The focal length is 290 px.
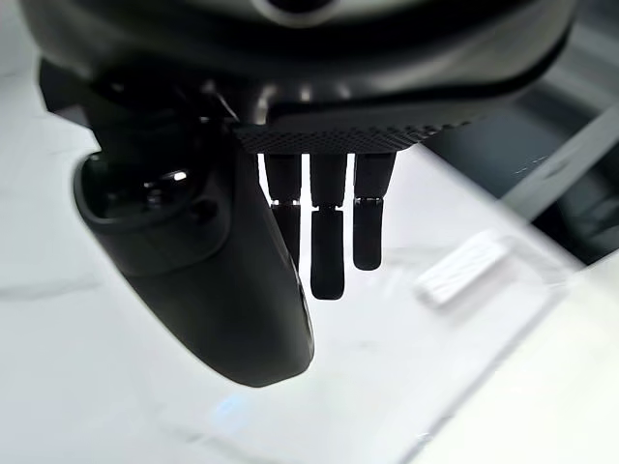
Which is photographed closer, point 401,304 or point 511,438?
point 511,438

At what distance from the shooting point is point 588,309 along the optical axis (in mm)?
500

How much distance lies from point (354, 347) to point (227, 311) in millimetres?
555

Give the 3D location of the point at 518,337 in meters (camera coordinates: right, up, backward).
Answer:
(0.399, -0.200, -0.564)

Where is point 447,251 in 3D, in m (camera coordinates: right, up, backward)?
(0.298, -0.036, -0.650)

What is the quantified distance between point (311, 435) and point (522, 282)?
1.704 feet

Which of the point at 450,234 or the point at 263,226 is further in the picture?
the point at 450,234

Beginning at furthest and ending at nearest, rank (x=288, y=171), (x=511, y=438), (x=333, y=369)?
(x=333, y=369)
(x=511, y=438)
(x=288, y=171)

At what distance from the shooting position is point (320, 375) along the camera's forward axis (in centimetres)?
54.8

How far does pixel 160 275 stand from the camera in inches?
2.10

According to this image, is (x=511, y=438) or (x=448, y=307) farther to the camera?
(x=448, y=307)

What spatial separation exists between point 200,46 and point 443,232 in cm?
71.0

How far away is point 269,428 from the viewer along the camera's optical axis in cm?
50.9

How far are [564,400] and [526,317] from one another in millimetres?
173

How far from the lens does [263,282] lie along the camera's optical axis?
0.063m

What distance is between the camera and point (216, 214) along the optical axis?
5.0cm

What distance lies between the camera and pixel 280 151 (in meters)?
0.084

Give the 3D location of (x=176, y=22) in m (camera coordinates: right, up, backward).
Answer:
(-0.019, 0.029, -0.040)

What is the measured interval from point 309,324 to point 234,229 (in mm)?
48

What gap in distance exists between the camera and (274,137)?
0.238ft

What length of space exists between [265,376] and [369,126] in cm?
7.0

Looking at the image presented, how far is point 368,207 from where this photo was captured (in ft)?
0.480

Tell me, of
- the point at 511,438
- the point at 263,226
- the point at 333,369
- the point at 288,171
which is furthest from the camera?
the point at 333,369
